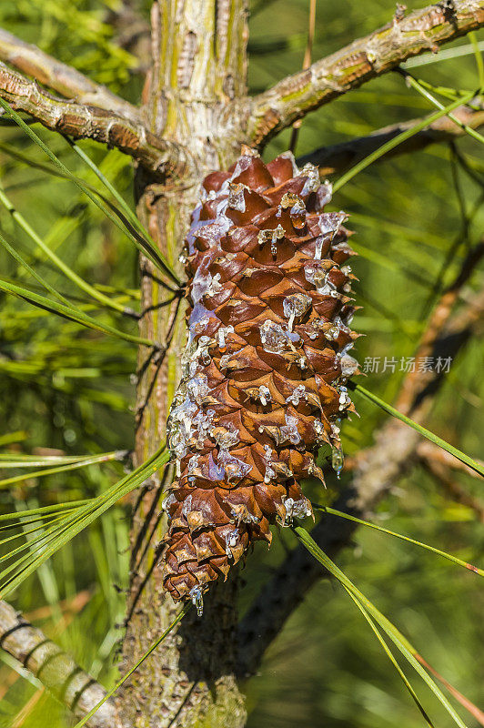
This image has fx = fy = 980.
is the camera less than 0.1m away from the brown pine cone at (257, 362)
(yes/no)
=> no
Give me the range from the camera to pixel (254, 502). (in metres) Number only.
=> 0.287
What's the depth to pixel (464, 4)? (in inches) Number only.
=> 12.9
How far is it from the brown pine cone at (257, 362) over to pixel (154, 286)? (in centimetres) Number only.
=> 8.7
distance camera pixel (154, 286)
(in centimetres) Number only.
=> 36.3
